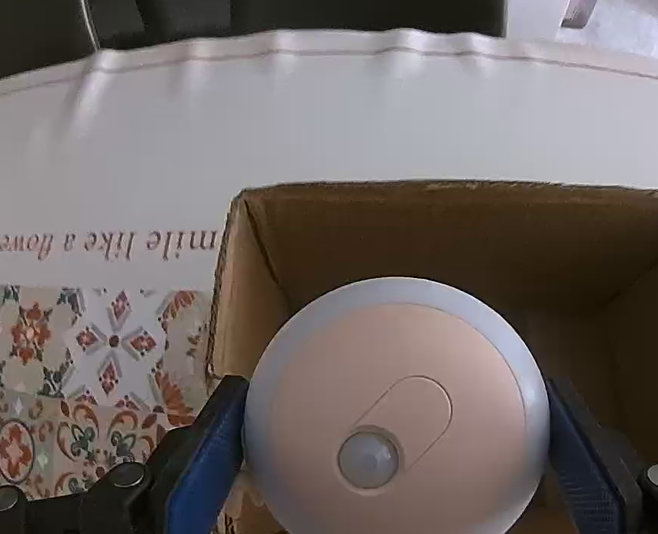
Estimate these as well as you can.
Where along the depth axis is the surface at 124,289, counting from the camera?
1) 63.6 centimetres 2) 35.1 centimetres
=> 2
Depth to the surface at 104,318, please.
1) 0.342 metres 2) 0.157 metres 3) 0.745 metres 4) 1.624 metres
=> 1
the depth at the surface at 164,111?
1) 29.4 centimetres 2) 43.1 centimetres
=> 2
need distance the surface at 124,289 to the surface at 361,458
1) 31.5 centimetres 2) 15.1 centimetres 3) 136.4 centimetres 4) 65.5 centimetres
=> 1
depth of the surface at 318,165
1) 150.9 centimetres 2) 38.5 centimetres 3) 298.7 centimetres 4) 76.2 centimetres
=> 2
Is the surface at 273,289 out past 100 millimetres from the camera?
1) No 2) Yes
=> 2
